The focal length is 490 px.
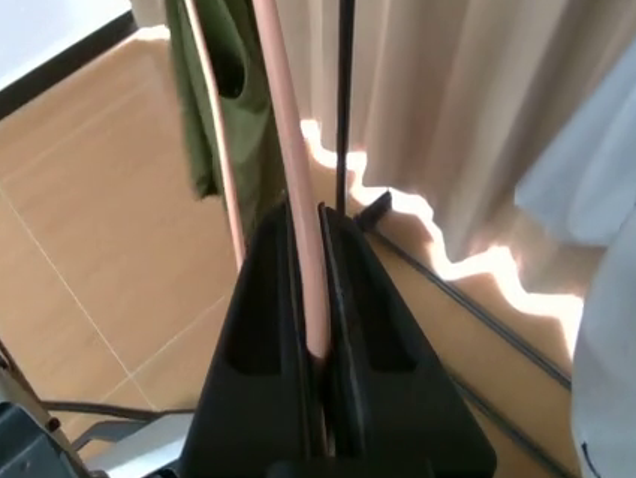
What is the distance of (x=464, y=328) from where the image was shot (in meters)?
1.131

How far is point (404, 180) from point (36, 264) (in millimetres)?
1019

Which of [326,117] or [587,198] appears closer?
[587,198]

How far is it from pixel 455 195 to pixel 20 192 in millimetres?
1256

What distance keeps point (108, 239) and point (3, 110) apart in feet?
2.430

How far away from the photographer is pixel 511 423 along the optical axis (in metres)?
1.025

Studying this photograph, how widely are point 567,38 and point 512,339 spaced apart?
2.182ft

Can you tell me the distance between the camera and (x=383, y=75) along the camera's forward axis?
94.1cm

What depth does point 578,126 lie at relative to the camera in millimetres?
705

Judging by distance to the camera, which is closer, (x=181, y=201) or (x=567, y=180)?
(x=567, y=180)

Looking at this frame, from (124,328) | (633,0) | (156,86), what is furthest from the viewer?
(156,86)

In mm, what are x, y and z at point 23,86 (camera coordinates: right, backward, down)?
(-1017, -1588, -529)

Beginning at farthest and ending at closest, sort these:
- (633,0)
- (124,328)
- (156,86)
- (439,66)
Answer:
1. (156,86)
2. (124,328)
3. (439,66)
4. (633,0)

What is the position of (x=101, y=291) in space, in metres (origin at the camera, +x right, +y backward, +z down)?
(-0.567, -1.227, 0.137)

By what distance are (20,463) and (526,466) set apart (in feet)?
3.100

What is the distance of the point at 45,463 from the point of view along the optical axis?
1.173ft

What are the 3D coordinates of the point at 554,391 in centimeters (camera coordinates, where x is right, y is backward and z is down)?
(49.0, -106.1, 31.9)

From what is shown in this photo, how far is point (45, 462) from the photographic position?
0.358 m

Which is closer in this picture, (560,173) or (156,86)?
(560,173)

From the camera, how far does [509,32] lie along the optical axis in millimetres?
683

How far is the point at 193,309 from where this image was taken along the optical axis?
3.884ft

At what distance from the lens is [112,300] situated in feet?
3.977

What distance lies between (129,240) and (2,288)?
0.373 metres
